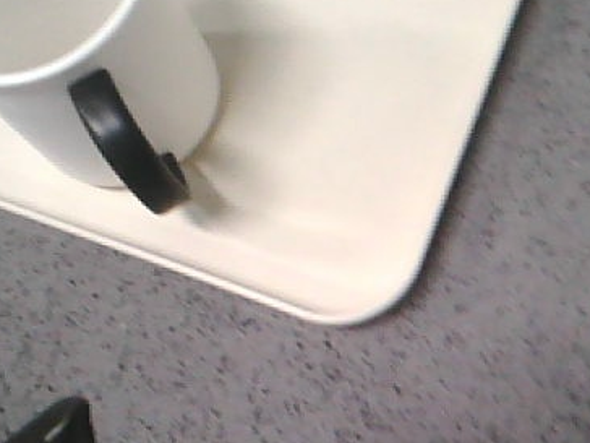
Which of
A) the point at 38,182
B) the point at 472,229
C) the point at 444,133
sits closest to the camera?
the point at 472,229

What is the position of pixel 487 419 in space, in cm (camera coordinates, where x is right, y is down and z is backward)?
(6.8, 7.0, -27.8)

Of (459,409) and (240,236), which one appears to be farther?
(240,236)

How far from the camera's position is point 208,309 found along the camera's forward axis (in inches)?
12.83

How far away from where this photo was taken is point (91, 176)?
1.157 ft

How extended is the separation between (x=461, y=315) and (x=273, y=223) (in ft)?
0.29

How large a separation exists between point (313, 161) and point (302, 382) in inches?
3.77

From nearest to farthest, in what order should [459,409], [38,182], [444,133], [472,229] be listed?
[459,409] → [472,229] → [444,133] → [38,182]

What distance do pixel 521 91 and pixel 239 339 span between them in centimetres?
15.6

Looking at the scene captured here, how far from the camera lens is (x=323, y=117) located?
0.35m

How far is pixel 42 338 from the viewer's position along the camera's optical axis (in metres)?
0.34

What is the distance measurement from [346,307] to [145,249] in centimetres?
9.5

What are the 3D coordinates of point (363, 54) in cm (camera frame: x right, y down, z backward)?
(3.1, -7.6, -36.1)

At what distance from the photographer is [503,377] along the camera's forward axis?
0.28 m

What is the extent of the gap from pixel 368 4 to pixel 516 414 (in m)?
0.20

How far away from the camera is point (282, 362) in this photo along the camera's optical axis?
0.31m

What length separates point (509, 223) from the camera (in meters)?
0.31

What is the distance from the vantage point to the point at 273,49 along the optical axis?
0.38 m

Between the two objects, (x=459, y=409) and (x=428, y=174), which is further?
(x=428, y=174)

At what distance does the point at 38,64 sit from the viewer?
35.7cm

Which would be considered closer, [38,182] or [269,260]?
[269,260]

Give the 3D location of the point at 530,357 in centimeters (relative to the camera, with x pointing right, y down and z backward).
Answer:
(8.5, 4.9, -28.4)
